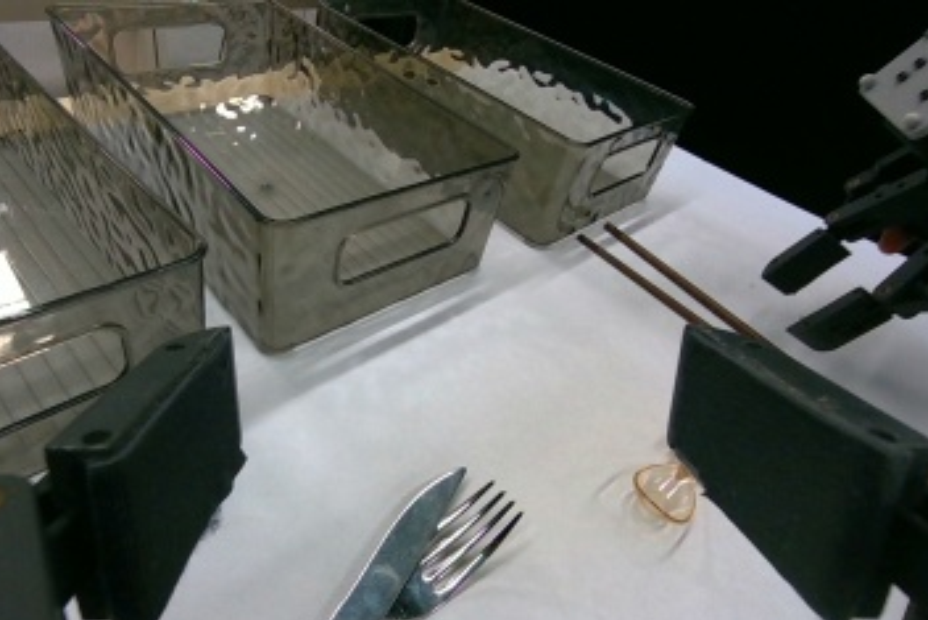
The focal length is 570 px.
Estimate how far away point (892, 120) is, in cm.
24.9
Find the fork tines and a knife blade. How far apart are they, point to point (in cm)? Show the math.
Fork tines: at (460, 539), depth: about 22.0 cm
Knife blade: at (394, 560), depth: about 20.4 cm
Difference across the image: about 2.5 cm
Depth difference = 22.0 - 20.4 = 1.6 cm
Distance = sqrt(difference across the image^2 + depth difference^2) = sqrt(2.5^2 + 1.6^2) = 3.0 cm
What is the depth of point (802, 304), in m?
0.385
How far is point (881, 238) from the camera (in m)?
0.313
